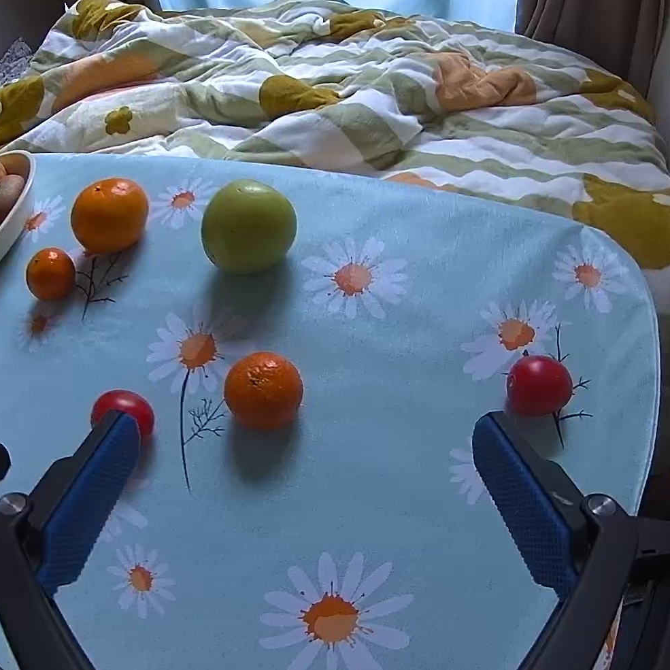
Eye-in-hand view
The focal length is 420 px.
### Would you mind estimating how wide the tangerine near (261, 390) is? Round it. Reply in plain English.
The true width of the tangerine near (261, 390) is 0.03 m.

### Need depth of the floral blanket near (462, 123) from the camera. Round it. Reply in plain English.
The depth of the floral blanket near (462, 123) is 0.64 m.

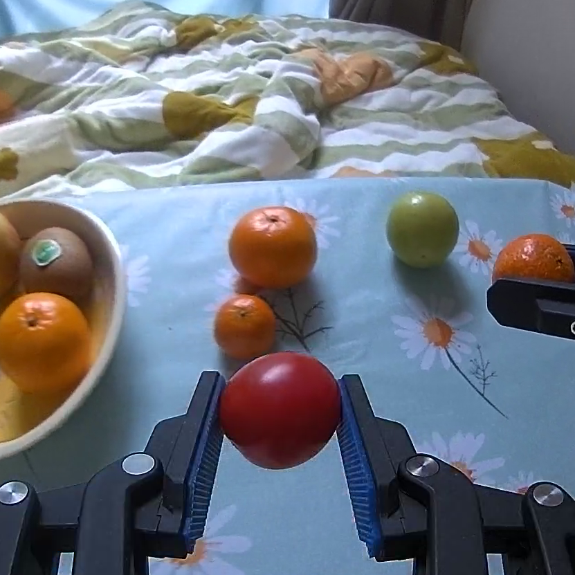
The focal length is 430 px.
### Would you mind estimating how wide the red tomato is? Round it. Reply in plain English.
The true width of the red tomato is 0.03 m.

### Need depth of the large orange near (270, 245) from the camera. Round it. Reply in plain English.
The depth of the large orange near (270, 245) is 0.26 m.

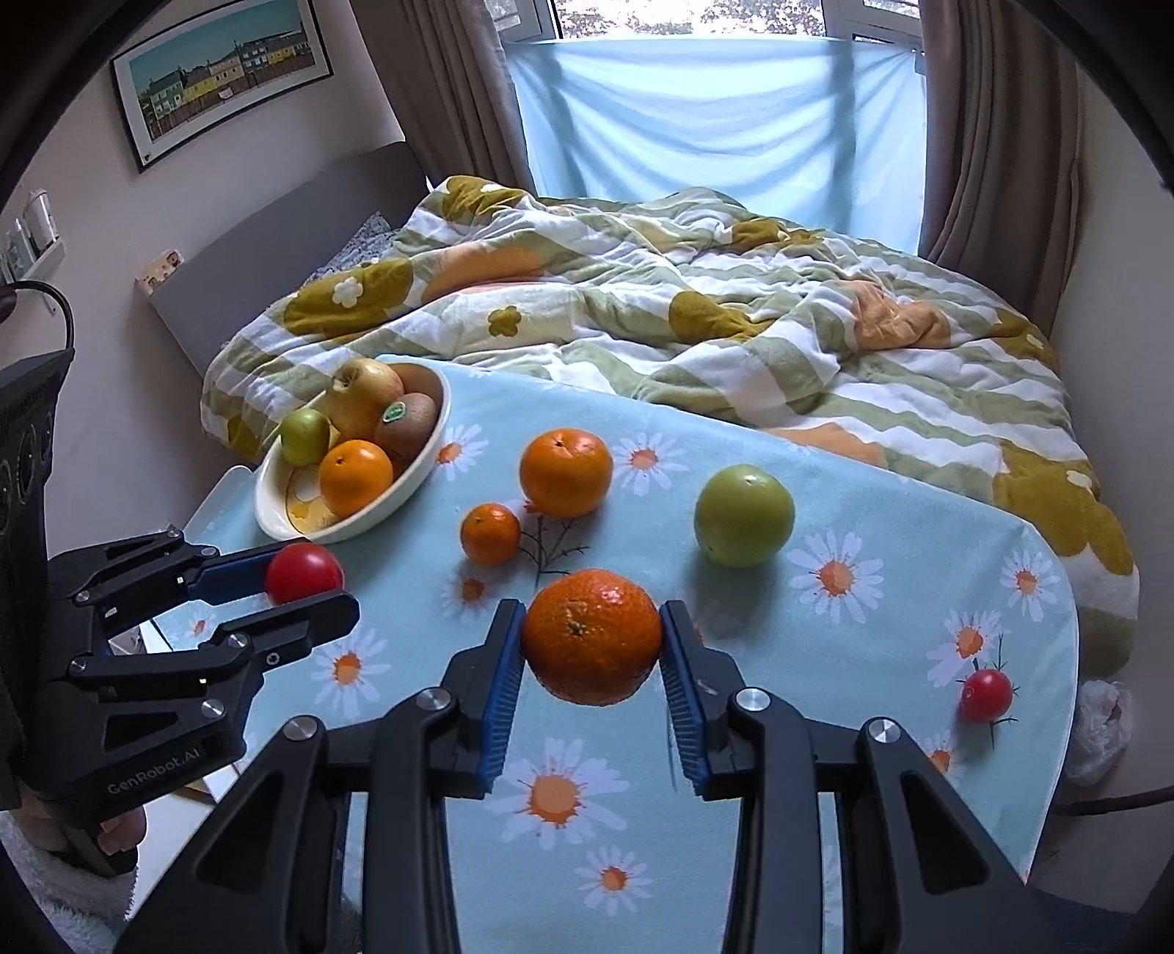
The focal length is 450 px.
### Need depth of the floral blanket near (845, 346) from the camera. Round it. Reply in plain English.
The depth of the floral blanket near (845, 346) is 0.60 m.

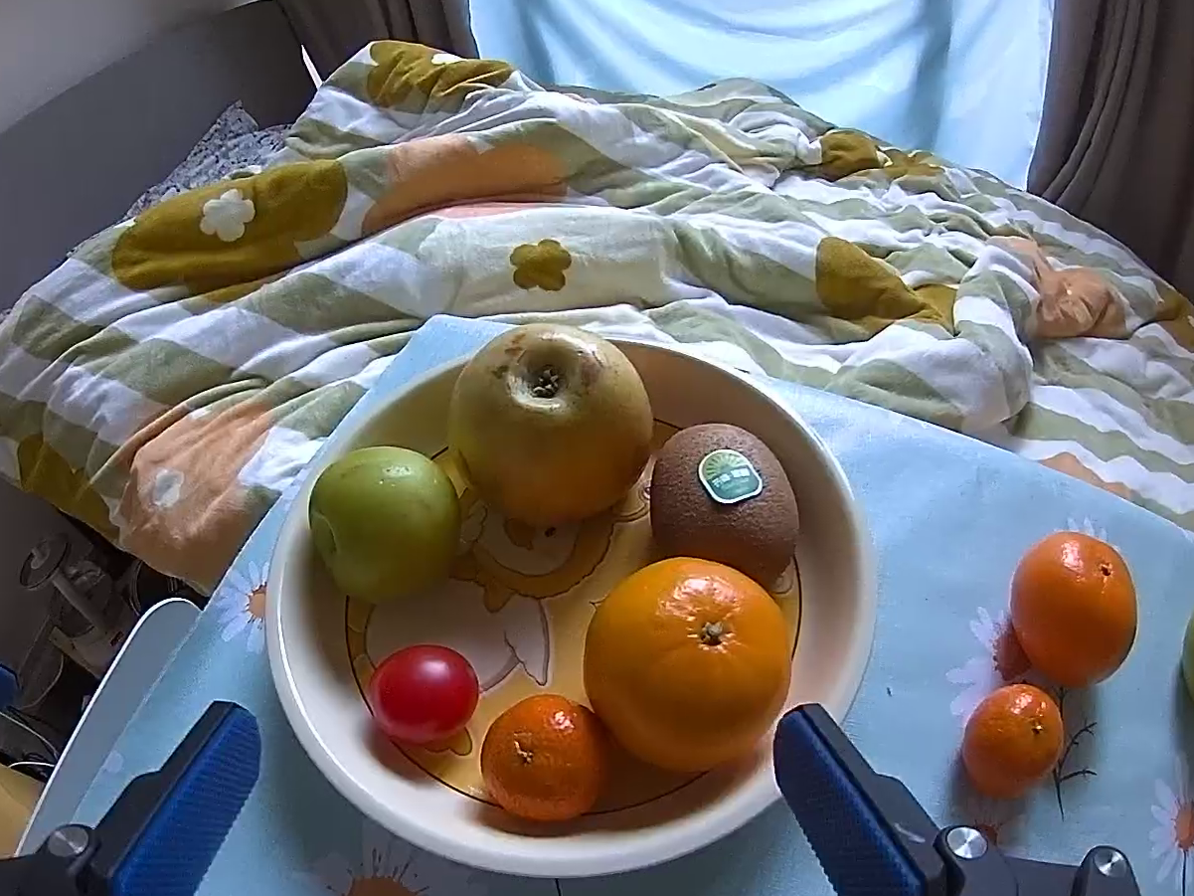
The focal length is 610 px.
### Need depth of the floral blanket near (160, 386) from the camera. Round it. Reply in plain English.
The depth of the floral blanket is 0.62 m.

